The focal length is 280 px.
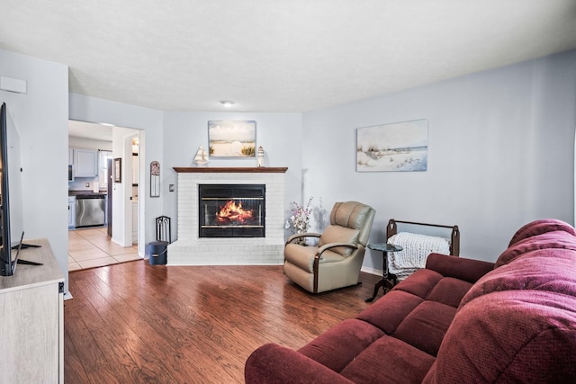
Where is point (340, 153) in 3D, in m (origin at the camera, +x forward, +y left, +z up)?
(4.36, -0.81, 0.59)

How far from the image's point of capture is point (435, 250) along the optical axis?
308 centimetres

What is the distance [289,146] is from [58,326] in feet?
12.7

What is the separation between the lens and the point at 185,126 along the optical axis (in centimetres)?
483

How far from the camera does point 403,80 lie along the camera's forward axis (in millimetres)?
3318

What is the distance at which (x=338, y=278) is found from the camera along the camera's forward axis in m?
3.24

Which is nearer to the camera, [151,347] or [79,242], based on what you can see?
[151,347]

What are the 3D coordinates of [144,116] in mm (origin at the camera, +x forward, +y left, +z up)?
(4586, 2319, 1221)

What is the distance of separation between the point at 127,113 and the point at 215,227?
2.24 meters

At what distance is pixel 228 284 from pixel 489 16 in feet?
11.7

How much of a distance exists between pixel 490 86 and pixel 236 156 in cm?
357

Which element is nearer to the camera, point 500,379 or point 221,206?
point 500,379

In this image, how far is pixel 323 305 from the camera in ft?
9.64

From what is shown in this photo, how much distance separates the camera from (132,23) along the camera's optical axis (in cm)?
212

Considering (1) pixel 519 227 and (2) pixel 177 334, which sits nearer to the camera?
(2) pixel 177 334

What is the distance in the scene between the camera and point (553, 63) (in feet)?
8.66

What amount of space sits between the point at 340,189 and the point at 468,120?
186 cm

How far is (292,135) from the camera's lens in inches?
192

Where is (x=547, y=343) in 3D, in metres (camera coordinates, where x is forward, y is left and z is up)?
(0.56, -0.51, -0.30)

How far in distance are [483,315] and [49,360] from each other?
2038 millimetres

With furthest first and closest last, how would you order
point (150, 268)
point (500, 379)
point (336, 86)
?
point (150, 268) > point (336, 86) > point (500, 379)

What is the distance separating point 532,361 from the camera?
1.87 ft

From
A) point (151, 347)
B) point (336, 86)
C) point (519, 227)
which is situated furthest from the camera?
point (336, 86)
